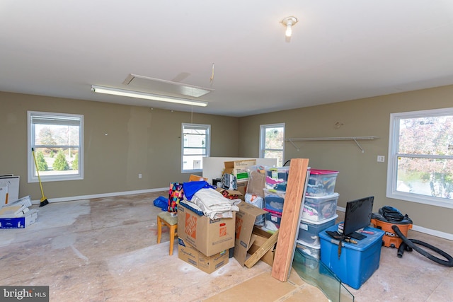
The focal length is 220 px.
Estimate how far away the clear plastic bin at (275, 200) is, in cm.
283.6
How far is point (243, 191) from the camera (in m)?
3.520
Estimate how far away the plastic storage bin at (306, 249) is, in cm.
254.9
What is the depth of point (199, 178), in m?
3.770
